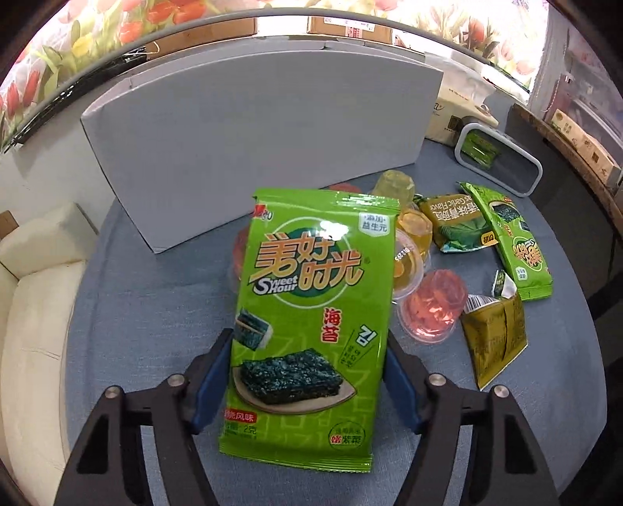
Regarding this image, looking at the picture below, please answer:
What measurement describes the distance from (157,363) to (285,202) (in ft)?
0.40

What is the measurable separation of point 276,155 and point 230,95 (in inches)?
2.27

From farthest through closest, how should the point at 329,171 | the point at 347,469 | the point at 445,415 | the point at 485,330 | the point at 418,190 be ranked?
the point at 418,190 → the point at 329,171 → the point at 485,330 → the point at 347,469 → the point at 445,415

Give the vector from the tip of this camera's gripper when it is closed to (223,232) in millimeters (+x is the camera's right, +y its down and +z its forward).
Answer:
(-64, -62, 43)

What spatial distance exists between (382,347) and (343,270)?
3.8 cm

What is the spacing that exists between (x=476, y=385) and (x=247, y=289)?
6.08 inches

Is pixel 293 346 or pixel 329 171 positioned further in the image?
pixel 329 171

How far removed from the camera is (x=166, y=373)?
0.12m

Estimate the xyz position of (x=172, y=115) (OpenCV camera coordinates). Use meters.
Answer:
(-0.072, -0.082, 0.092)

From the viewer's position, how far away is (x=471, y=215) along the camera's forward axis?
16.6 centimetres

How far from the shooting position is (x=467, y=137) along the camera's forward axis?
0.23m

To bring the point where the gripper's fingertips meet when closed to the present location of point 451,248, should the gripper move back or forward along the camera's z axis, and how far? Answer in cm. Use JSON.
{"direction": "forward", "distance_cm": 3.1}

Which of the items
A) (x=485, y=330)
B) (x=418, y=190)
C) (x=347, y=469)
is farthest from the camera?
(x=418, y=190)

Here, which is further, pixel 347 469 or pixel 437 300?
pixel 437 300

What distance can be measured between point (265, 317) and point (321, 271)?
0.03 m

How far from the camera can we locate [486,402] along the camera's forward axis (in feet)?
0.20

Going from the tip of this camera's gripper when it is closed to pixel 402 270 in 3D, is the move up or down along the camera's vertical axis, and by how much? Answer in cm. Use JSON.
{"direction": "up", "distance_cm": 3.4}

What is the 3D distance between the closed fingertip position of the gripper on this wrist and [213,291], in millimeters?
67

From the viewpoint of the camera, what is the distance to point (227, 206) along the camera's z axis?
0.544 feet

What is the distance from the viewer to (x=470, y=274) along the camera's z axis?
0.531 feet

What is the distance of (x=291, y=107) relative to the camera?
0.13 metres

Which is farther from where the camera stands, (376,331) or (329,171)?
(329,171)

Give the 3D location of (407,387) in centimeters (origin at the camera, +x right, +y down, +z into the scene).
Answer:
(3.6, 4.3, 7.4)

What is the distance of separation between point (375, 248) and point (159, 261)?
15.3 cm

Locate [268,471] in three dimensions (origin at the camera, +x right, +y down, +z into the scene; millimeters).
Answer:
(-21, 106, 91)

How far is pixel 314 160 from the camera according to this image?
6.83 inches

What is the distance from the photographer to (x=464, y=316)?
134 mm
